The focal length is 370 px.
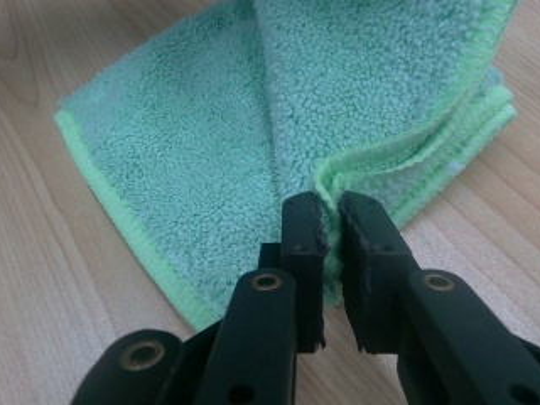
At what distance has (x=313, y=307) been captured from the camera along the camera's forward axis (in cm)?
7.7

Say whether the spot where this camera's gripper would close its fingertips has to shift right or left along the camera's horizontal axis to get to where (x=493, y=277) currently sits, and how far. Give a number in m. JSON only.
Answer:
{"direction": "right", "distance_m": 0.051}

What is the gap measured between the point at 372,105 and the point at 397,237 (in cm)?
5.8

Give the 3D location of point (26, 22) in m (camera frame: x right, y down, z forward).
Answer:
(-0.132, -0.098, 0.208)

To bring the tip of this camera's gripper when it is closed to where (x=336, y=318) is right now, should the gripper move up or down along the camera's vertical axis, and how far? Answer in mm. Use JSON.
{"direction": "down", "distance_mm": 22}

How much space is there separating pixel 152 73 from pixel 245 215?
0.092 m

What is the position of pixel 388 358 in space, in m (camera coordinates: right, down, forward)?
(0.035, 0.045, 0.103)

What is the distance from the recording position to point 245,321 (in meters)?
0.062

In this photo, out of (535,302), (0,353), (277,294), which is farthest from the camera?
(0,353)

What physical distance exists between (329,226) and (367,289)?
27 millimetres

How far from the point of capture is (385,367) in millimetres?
103

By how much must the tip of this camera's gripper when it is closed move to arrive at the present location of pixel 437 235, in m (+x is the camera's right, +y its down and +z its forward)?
(0.038, 0.002, 0.004)

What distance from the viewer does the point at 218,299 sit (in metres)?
0.106

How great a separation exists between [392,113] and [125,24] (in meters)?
0.150

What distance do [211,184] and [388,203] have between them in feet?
0.201

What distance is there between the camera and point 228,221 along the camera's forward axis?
120 millimetres

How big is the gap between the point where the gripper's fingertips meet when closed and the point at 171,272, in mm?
48

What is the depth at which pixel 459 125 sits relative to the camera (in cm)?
10.9

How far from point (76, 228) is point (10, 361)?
4.8 centimetres

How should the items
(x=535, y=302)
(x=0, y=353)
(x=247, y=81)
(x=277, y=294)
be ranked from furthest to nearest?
(x=247, y=81) → (x=0, y=353) → (x=535, y=302) → (x=277, y=294)

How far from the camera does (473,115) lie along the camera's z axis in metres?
0.110

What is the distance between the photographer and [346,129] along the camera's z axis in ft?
0.387

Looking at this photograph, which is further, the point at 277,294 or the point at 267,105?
the point at 267,105

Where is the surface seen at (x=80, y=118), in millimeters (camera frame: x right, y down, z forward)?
(-84, -37, 168)

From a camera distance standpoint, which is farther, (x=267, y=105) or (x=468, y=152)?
(x=267, y=105)

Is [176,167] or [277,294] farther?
[176,167]

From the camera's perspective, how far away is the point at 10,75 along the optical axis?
0.627 ft
